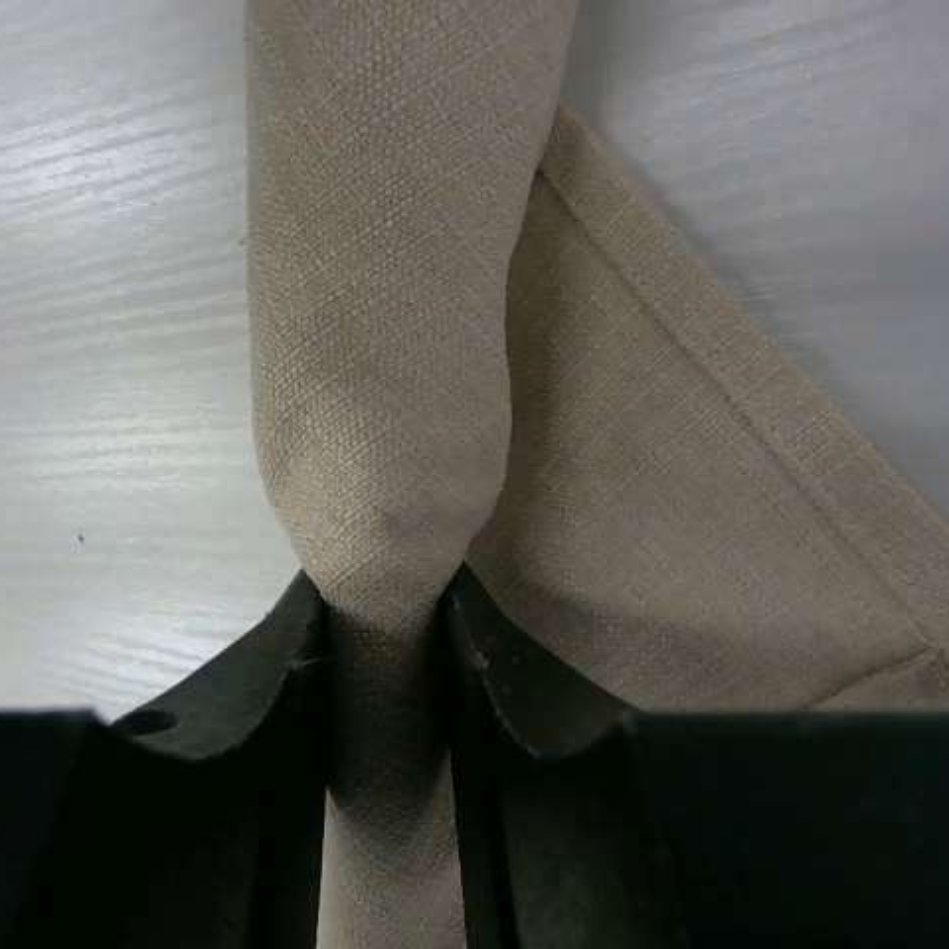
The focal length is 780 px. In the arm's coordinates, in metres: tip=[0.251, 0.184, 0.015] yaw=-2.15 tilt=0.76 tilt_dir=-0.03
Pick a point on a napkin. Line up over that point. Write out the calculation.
Napkin: pixel (384, 297)
Spot straight below the gripper: (411, 566)
Offset right in the picture ≈ 0.011 m (measured in the arm's xy plane; from this camera angle, the point appears left of the landing spot)
Offset up in the picture ≈ 0.054 m
Picture right, in the arm's axes = (cos(yaw), sin(yaw)) = (cos(-2.15), sin(-2.15)) = (-0.547, -0.837)
Picture up, in the arm's axes = (-sin(yaw), cos(yaw)) = (0.837, -0.547)
Move = offset right × picture right + offset up × picture up = 0.011 × (-0.547, -0.837) + 0.054 × (0.837, -0.547) = (0.039, -0.039) m
Goal = tip + move = (0.251, 0.184) + (0.039, -0.039) = (0.290, 0.145) m
Distance to move = √(0.039² + (-0.039)²) = 0.055 m
Lined up already (within 0.02 m)? 0.055 ≥ 0.02, so no
